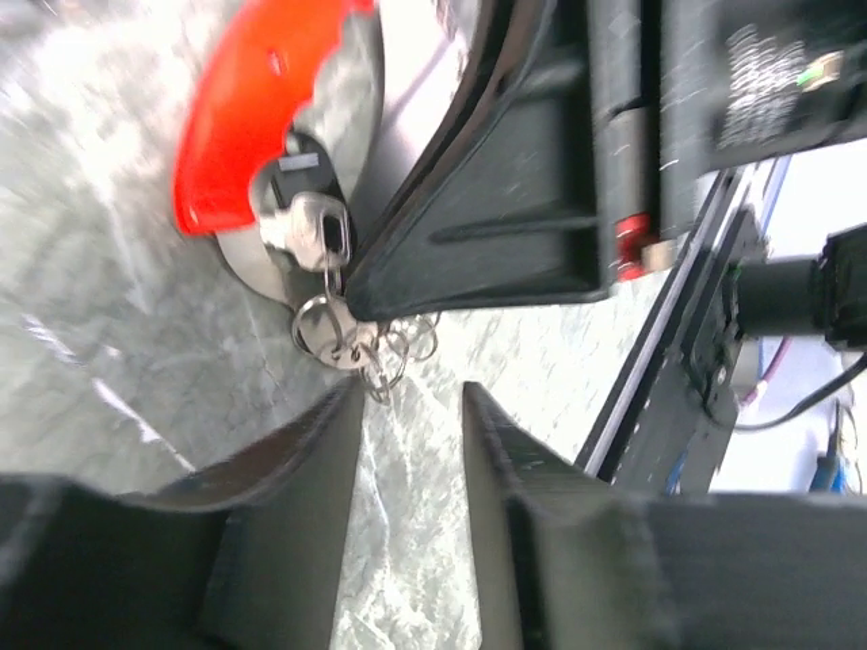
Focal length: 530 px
Input: Is the target, the red clip at <275, 46>, left or right of where the fingers are?
Output: left
